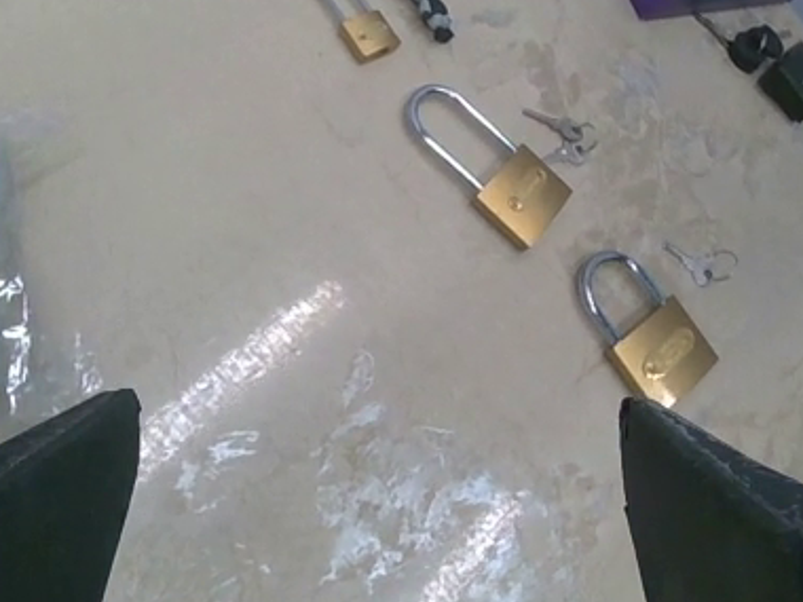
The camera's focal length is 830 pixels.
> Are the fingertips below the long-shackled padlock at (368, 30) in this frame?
yes
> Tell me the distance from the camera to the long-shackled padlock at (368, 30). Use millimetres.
504
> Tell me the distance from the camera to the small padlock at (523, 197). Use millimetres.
503
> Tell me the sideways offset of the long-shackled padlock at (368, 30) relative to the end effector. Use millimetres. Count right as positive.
-21
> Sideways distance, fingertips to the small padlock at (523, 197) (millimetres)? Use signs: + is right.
+72
